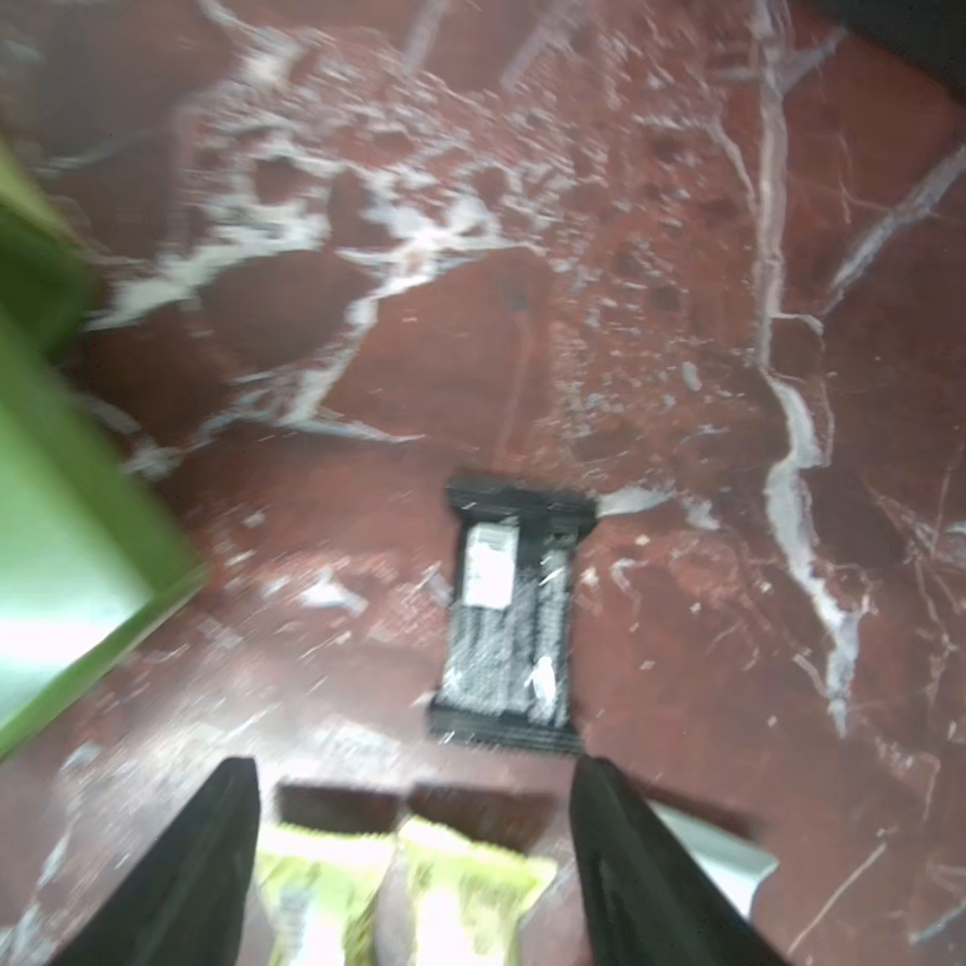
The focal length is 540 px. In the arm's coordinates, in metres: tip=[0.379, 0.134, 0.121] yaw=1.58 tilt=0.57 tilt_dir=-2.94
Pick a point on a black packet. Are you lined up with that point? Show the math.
Black packet: pixel (502, 699)
Going straight down, the gripper lands at: (448, 657)
Gap right in the image ≈ 0.019 m
Gap up in the image ≈ -0.012 m
Image right, in the arm's axes = (cos(yaw), sin(yaw)) = (cos(1.58), sin(1.58)) = (-0.009, 1.000)
Image up, in the arm's axes = (-sin(yaw), cos(yaw)) = (-1.000, -0.009)
Move = gap right * image right + gap up * image up = 0.019 * (-0.009, 1.000) + (-0.012) * (-1.000, -0.009) = (0.012, 0.019) m
Goal = tip + move = (0.379, 0.134) + (0.012, 0.019) = (0.391, 0.153) m
Length of the move = sqrt(0.012^2 + 0.019^2) = 0.022 m
Lined up (within 0.02 m)? 0.022 >= 0.02, so no
